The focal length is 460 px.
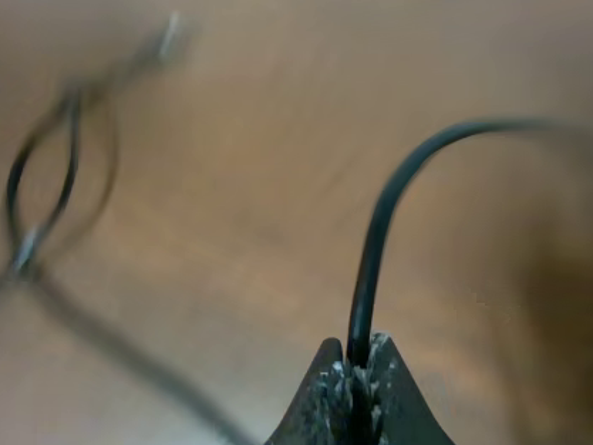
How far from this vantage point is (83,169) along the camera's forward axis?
0.332 m

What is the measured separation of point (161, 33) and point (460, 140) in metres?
0.247

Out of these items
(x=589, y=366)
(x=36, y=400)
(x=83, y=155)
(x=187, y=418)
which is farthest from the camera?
(x=83, y=155)

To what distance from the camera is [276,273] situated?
270 millimetres

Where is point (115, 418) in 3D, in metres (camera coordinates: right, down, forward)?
(-0.096, 0.105, 0.258)

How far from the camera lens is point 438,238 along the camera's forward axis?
0.842 feet

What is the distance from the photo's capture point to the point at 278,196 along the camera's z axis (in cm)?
29.1

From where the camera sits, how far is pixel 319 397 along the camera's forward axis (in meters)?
0.070

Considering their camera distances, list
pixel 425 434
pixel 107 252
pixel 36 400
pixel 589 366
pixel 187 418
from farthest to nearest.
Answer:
pixel 107 252, pixel 36 400, pixel 187 418, pixel 589 366, pixel 425 434

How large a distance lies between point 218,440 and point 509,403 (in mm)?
147

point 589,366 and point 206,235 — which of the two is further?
point 206,235

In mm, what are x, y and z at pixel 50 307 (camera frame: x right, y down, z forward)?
(-147, 51, 294)

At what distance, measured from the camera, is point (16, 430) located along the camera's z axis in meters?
0.268

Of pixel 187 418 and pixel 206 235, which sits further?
pixel 206 235

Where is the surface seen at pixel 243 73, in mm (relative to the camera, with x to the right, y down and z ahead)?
(-37, -108, 337)

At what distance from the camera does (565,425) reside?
0.677ft

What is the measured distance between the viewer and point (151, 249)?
11.63 inches

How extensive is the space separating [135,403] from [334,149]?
185 mm

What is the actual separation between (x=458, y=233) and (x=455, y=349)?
0.064 m

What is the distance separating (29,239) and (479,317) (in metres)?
0.285

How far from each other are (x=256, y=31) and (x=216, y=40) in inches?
1.23

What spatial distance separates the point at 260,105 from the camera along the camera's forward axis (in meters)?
0.322

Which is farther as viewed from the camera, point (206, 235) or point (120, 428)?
point (206, 235)
